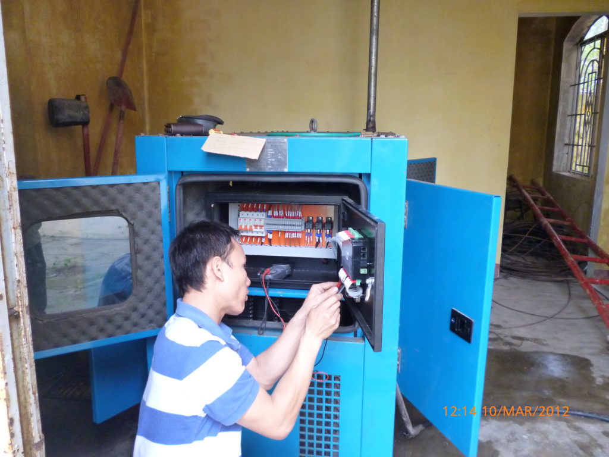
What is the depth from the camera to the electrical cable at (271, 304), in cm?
151.1
